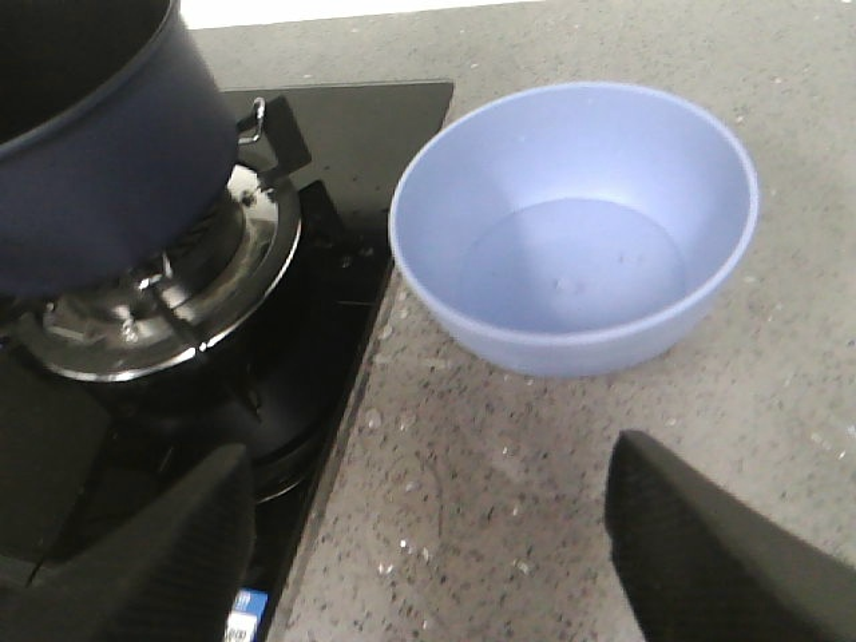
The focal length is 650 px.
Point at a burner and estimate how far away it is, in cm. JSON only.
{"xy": [135, 327], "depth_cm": 35.8}
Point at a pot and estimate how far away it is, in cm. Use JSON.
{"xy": [121, 137], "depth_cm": 26.9}
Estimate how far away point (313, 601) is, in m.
0.267
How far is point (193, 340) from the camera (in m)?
0.341
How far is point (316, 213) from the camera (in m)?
0.403
